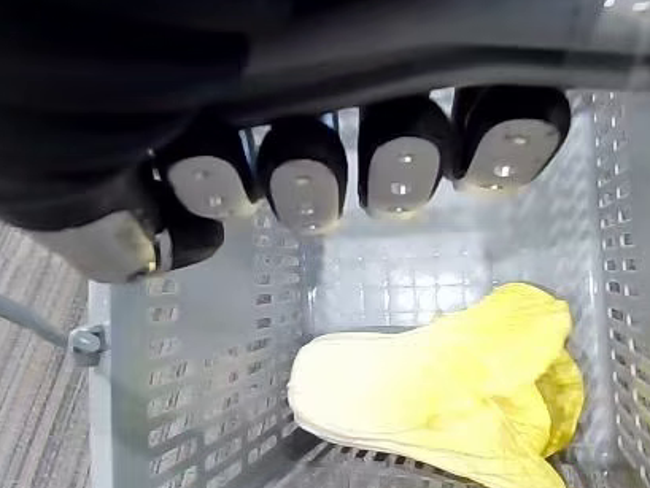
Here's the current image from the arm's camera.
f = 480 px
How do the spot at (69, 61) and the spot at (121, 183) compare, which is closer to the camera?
the spot at (69, 61)

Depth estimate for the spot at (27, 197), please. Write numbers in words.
sixty-eight millimetres

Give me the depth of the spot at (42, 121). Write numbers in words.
fifty-six millimetres

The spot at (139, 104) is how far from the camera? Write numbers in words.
fifty-nine millimetres

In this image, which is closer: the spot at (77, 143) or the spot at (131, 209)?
the spot at (77, 143)

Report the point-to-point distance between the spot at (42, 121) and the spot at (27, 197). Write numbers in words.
seventeen millimetres

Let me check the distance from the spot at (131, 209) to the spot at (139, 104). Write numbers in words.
twenty-nine millimetres

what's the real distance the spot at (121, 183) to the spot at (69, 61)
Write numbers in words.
twenty-nine millimetres

